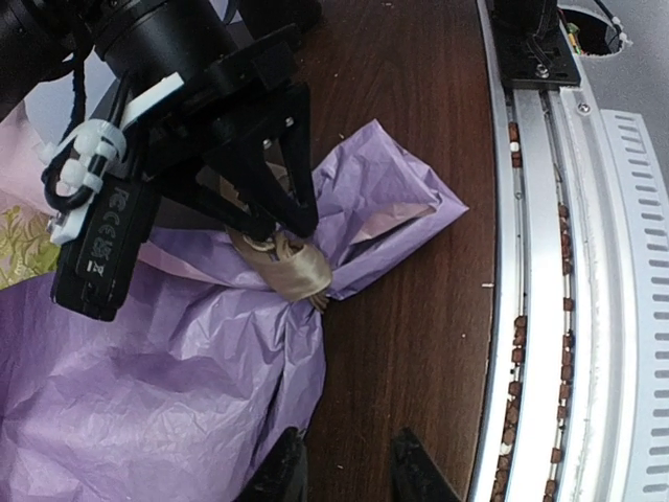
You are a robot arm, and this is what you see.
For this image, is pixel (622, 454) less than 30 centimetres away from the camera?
Yes.
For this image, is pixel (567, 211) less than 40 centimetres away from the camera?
Yes.
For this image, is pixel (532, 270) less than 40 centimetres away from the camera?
Yes.
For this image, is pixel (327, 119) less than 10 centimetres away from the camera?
No.
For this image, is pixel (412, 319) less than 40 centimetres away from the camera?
Yes.
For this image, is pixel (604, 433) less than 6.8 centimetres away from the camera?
No.
